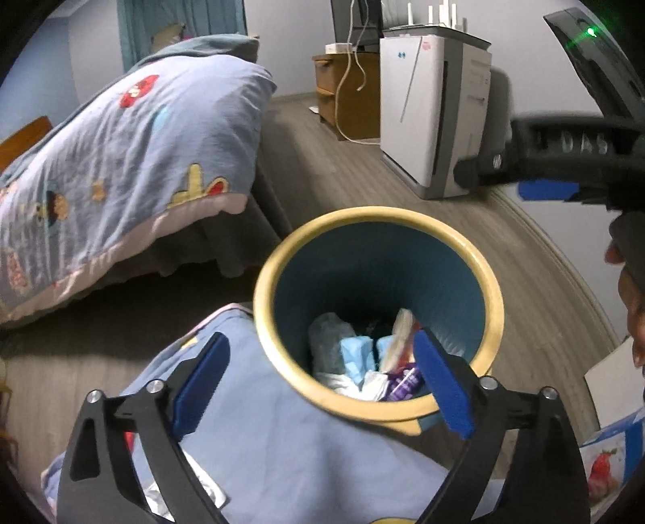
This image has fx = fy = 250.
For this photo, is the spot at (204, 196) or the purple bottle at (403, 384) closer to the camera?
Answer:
spot at (204, 196)
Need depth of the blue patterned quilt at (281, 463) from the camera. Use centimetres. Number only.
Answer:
15.7
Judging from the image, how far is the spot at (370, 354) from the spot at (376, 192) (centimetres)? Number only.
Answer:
64.0
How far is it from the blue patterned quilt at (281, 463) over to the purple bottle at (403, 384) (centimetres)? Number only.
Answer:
22.7
